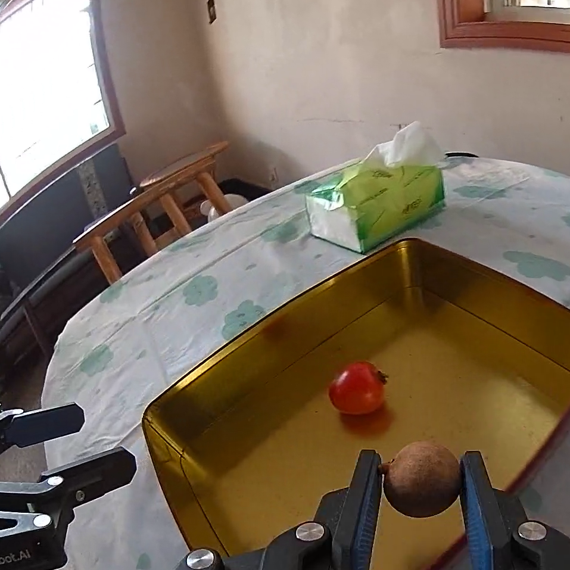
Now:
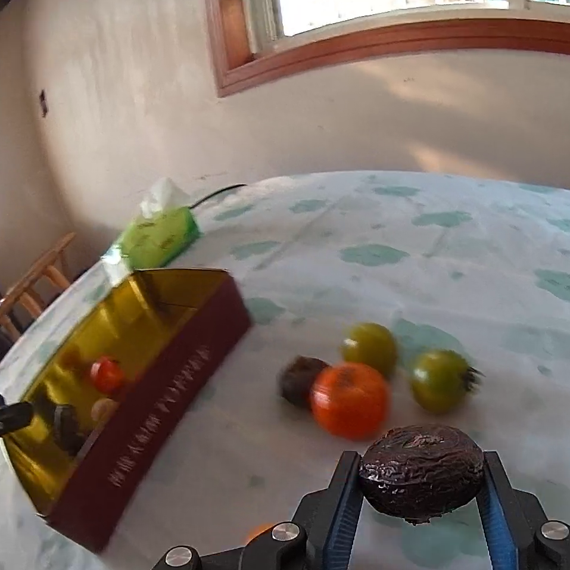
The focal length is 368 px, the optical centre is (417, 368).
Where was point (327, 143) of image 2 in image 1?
[564, 140]
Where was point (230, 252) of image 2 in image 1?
[506, 257]
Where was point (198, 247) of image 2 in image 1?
[446, 225]
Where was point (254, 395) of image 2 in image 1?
out of view
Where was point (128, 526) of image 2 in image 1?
out of view
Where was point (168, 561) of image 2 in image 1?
on the gripper
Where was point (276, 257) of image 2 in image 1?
out of view
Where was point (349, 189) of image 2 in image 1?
out of view
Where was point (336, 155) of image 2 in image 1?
out of view
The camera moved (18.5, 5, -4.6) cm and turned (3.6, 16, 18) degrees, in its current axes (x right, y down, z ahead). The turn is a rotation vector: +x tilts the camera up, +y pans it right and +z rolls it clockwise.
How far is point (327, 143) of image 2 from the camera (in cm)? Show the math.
Same point in image 1: (564, 140)
Lens distortion: too large to triangulate
Depth ≈ 73.0 cm
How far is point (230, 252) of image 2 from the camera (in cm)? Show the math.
Same point in image 1: (506, 257)
Lens distortion: too large to triangulate
Depth ≈ 39.4 cm
